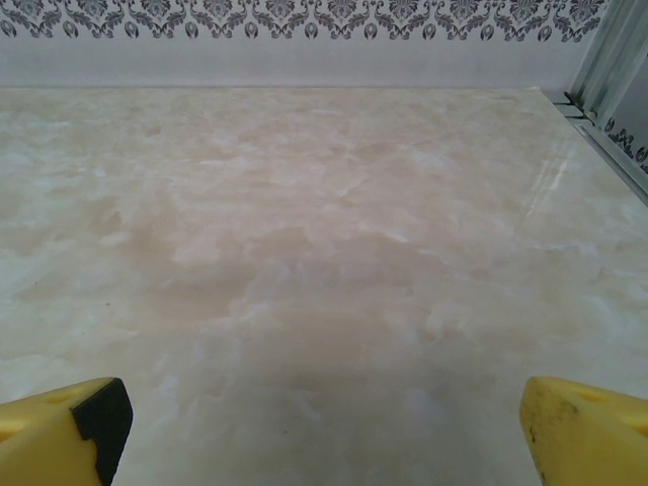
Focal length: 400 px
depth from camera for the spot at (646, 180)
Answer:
35.0 centimeters
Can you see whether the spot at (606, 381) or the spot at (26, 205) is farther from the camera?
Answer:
the spot at (26, 205)
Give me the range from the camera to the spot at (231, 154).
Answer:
31.3 centimeters
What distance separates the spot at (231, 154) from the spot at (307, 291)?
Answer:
14.9 centimeters
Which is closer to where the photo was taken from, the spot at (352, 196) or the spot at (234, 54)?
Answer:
the spot at (352, 196)
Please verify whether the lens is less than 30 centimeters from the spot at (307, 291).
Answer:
yes
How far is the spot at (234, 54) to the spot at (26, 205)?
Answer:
24.9 centimeters
